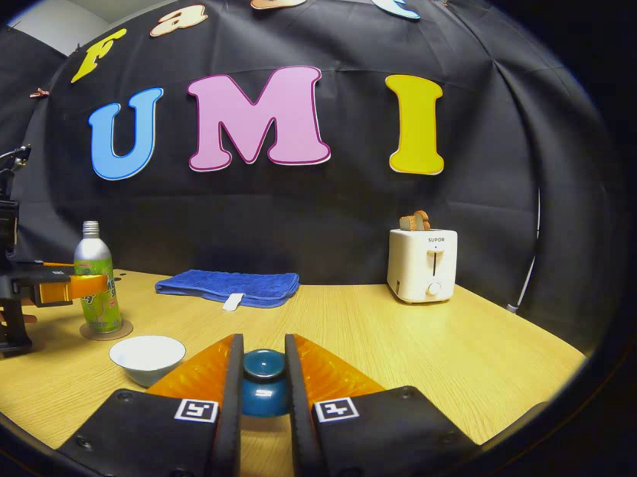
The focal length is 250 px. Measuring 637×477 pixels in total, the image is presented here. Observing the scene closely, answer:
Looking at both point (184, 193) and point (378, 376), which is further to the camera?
point (184, 193)

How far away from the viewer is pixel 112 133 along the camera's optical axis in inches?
21.60

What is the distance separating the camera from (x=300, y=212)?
0.624m

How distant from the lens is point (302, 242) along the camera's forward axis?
64.4 cm

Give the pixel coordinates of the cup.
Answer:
[147, 357]

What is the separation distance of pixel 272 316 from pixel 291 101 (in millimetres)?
584

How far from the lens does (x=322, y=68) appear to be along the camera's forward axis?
52.0 centimetres

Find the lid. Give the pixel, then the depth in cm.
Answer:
(263, 381), 9.6 cm

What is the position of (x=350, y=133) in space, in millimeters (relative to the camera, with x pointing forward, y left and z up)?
(559, -91, 292)

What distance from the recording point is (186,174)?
601mm

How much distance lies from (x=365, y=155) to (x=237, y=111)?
36.4 centimetres

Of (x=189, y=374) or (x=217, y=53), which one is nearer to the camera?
(x=189, y=374)

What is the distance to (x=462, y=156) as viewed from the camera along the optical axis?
54.1cm

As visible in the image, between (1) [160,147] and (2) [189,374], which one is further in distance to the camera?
(1) [160,147]

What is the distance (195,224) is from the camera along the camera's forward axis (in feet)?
2.093

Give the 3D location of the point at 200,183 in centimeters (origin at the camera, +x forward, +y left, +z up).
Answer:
(60.8, 32.3, 17.7)

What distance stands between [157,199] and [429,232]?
0.728 meters

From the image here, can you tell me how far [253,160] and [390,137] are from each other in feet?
1.179

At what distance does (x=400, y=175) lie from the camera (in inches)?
22.69
